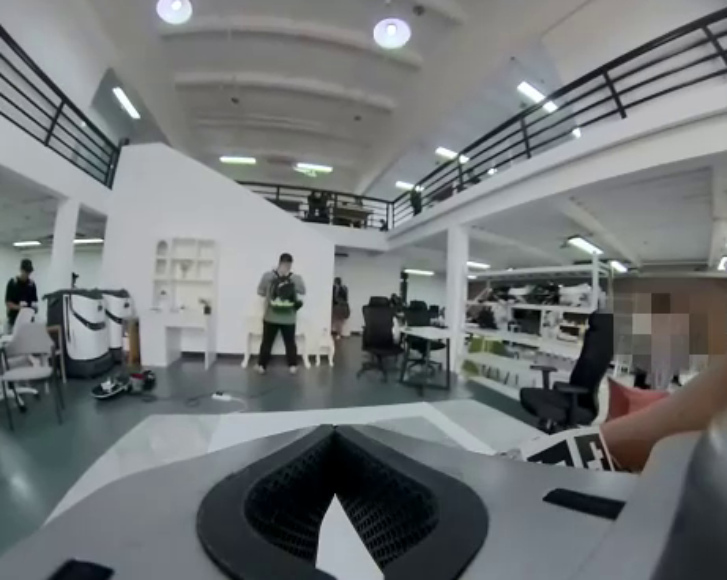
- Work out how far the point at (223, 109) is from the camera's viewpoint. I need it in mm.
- approx. 4945 mm
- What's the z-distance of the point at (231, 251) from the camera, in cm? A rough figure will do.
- approx. 336 cm
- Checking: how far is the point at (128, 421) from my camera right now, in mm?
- approx. 1262 mm
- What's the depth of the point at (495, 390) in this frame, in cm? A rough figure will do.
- approx. 313 cm
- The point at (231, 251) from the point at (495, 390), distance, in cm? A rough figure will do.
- approx. 451 cm
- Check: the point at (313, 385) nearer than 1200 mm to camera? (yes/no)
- no
